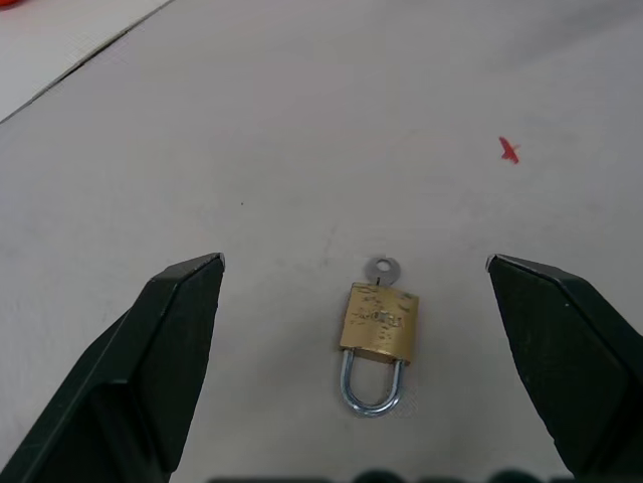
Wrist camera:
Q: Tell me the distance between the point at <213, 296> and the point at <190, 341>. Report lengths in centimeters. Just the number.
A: 1.9
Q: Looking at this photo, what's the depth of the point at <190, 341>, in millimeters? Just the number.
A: 77
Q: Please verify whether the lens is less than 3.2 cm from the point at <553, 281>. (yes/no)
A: No.
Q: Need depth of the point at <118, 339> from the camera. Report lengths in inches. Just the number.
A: 2.5
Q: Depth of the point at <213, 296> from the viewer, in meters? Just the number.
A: 0.095
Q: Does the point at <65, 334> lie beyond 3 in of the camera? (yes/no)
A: Yes.
